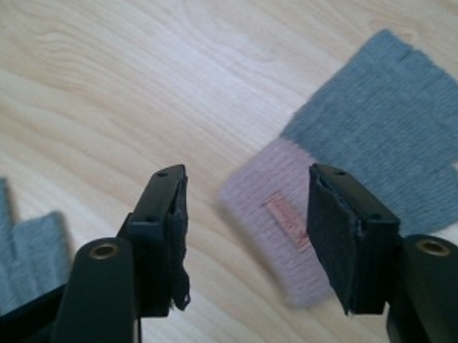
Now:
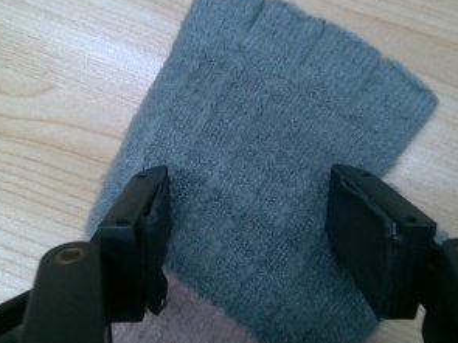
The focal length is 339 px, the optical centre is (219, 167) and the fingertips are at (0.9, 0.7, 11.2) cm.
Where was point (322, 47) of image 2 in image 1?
[438, 83]
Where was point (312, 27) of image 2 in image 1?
[435, 71]
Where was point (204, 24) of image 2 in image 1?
[374, 52]
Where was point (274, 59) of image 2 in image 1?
[408, 82]
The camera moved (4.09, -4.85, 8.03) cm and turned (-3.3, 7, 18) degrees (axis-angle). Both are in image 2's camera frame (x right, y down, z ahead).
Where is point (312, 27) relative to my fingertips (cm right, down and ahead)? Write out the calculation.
Same point in image 1: (435, 71)
Lens distortion: small, but the shift is too small to rely on once the turn is undone
Estimated depth ~ 10.5 cm
Right of the camera = (x - centre x) * depth / focal length = (312 - 219) * 10.5 / 339 = 2.9 cm
Down from the camera = (y - centre y) * depth / focal length = (27 - 167) * 10.5 / 339 = -4.3 cm
From the fingertips = (right, down, depth) - fingertips = (2.9, -4.3, 10.5) - (0.9, 0.7, 11.2) = (2.0, -5.0, -0.7) cm
If I closed now, would that point be between the fingertips? no
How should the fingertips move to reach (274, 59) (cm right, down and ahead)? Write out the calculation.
Same point in image 1: (408, 82)
Lens distortion: small
With the camera's turn undone = (408, 82) rotated by (3.3, -7, -18) degrees = (324, 20)
Disparity in x = 324 - 274 = 50 px
Pixels from centre = 324 - 219 = 105 px
Depth = (focal length * move right - pixels from centre * move ahead) / disparity = (339 * 4.09 - 105 * 8.03) / 50 = (1386.51 - 843.15) / 50 = 543.36 / 50 = 10.9 cm
Right of the camera = (x - centre x) * depth / focal length = (274 - 219) * 10.9 / 339 = 1.8 cm
Down from the camera = (y - centre y) * depth / focal length = (59 - 167) * 10.9 / 339 = -3.5 cm
From the fingertips = (right, down, depth) - fingertips = (1.8, -3.5, 10.9) - (0.9, 0.7, 11.2) = (0.9, -4.2, -0.3) cm
If I closed now, would that point be between the fingertips? no
